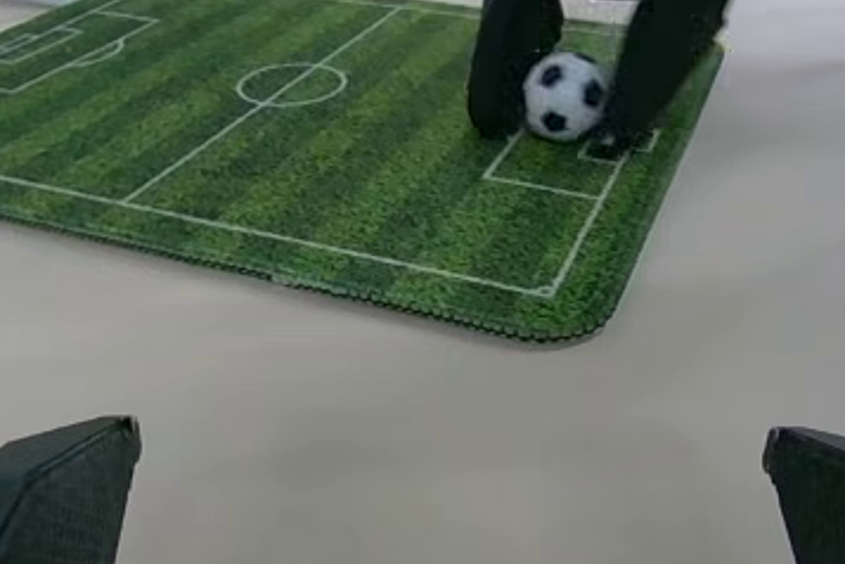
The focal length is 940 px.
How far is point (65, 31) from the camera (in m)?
0.324
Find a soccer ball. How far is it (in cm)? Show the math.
Position in the image: (564, 86)
Opposite edges: (565, 53), (565, 141)
Apparent size = 141 - 53 = 88 px
Physical size ≈ 2.3 cm
Distance = focal length · physical size / apparent size = 940 · 2.3 / 88 = 24.6 cm
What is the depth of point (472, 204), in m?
0.218
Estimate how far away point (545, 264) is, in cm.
19.6
